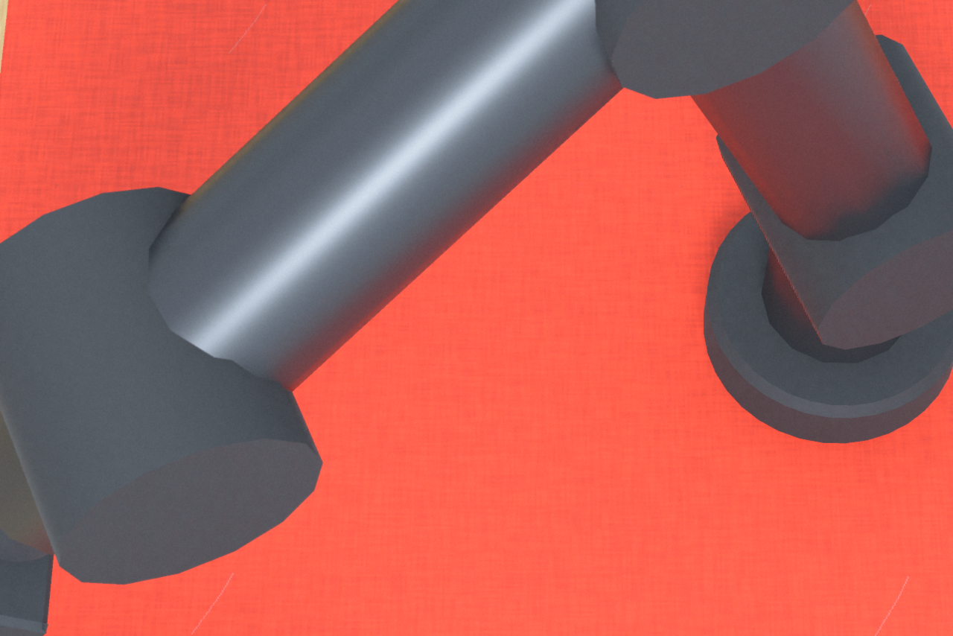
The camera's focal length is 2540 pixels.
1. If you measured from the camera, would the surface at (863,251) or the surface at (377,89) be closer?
The surface at (377,89) is closer to the camera.
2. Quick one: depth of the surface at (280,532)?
Around 1.079 metres.
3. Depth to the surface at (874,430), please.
Looks like 1.080 metres.
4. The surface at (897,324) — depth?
Maybe 1.009 metres.
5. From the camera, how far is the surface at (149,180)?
1.155 metres from the camera.
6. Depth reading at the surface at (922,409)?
Maybe 1.089 metres.
